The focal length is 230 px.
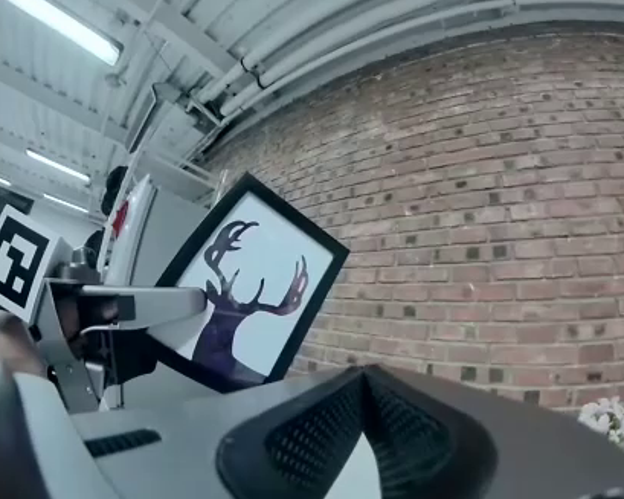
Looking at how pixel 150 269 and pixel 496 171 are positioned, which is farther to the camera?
pixel 150 269

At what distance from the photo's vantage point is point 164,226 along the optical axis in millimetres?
864

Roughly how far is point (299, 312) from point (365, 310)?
0.566 m

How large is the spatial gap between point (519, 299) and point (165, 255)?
3.944 feet

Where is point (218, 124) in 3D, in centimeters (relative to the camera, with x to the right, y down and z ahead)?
(-83.2, -106.1, 184.9)

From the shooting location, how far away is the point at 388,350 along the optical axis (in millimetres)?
659

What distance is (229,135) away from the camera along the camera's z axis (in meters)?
2.112

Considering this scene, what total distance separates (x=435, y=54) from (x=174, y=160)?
1.689 meters

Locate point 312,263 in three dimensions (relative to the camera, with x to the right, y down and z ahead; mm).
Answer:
(0, 15, 252)

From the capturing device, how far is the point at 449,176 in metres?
0.672

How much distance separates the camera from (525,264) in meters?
0.455

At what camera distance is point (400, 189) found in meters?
0.786

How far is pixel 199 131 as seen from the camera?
2.062 m

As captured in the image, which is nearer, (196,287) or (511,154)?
(196,287)

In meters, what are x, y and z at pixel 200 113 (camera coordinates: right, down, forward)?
(-1.024, -1.180, 1.850)

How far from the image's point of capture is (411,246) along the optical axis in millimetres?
703

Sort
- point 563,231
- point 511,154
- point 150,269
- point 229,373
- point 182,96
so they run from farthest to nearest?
point 182,96
point 150,269
point 511,154
point 563,231
point 229,373

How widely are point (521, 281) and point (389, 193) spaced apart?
543 millimetres

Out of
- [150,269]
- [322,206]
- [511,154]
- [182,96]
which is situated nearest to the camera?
[511,154]

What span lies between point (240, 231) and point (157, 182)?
1.821 m

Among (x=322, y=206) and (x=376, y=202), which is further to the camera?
(x=322, y=206)

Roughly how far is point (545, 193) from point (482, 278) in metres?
0.336

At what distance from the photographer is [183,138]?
215.0cm
